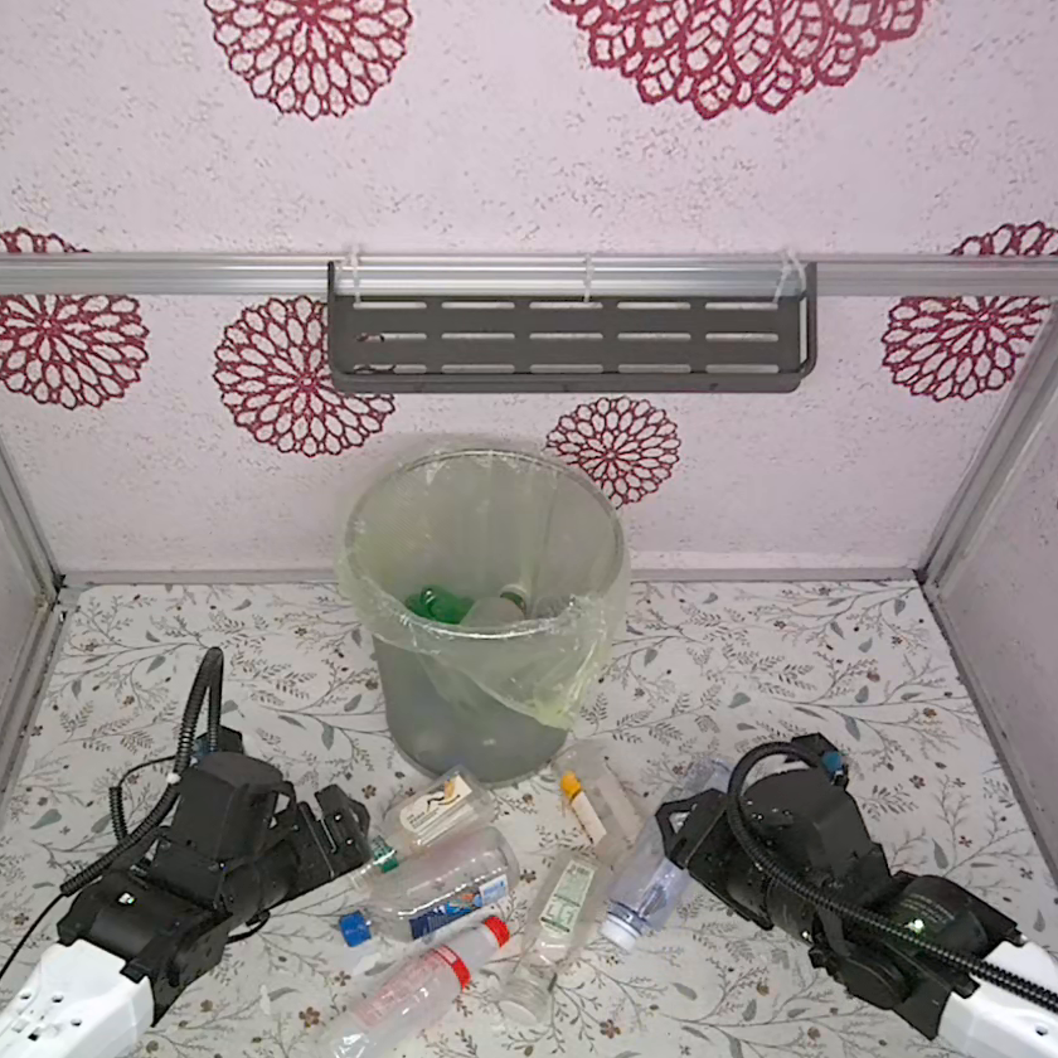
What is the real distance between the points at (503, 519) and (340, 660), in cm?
28.7
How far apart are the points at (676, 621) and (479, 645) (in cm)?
47.6
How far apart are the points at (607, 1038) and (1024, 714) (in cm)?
65.7
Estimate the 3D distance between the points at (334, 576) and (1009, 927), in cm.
59.4
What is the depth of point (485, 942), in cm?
89.6
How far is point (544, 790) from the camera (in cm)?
103.0
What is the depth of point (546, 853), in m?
0.98
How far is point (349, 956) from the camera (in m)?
0.91
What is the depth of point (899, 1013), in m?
0.56
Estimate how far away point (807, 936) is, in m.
0.61
